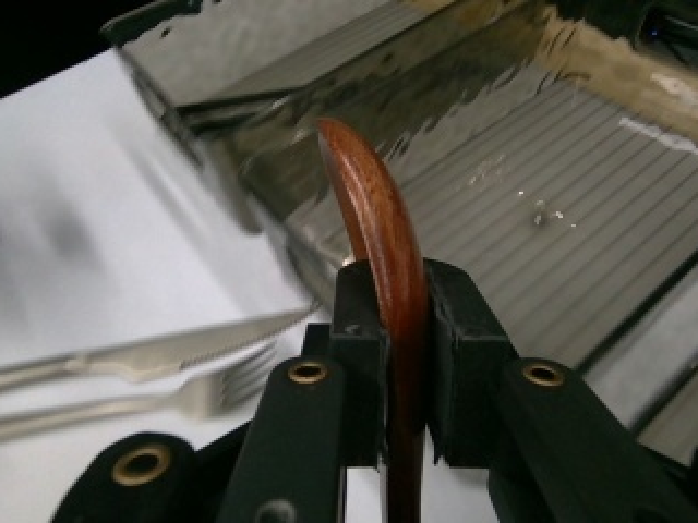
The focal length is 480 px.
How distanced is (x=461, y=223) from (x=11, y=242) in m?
0.289

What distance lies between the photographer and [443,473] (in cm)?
19.5

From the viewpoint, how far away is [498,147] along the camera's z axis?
11.85 inches

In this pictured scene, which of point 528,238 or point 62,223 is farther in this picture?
point 62,223

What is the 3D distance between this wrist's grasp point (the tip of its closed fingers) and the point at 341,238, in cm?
16.2

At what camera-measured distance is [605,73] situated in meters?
0.311

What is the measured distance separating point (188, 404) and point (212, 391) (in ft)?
0.043

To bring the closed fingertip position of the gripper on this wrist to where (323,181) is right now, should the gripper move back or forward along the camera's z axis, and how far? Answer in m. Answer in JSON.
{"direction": "forward", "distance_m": 0.142}

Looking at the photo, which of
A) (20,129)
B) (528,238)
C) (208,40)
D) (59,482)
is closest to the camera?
(59,482)

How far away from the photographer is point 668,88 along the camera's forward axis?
28.7cm

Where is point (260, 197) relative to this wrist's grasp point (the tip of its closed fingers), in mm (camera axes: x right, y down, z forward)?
(-45, -33, 81)

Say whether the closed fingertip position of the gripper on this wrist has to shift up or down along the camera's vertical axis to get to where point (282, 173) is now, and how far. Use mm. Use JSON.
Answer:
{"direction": "up", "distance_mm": 49}

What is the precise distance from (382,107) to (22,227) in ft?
0.836

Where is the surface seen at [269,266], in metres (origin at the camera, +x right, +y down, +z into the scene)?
(-0.045, 0.003, 0.270)

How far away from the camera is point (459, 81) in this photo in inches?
10.45

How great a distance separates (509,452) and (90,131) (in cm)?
40.0

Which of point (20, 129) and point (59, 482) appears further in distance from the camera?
point (20, 129)

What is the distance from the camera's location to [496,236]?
260 mm

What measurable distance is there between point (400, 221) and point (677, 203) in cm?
24.3

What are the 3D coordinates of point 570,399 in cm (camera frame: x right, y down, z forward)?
(3.0, 1.8, 6.3)

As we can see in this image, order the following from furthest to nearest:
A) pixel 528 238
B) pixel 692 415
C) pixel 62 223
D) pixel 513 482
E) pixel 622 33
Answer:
pixel 62 223 → pixel 622 33 → pixel 528 238 → pixel 692 415 → pixel 513 482

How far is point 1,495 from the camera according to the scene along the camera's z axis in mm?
216

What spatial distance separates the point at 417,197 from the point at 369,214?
20.8cm

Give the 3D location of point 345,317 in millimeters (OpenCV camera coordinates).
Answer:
(-1, 9, 80)

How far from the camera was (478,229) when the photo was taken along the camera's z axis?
0.264 m

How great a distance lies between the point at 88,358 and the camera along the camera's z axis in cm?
25.0

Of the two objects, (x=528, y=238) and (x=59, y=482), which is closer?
(x=59, y=482)
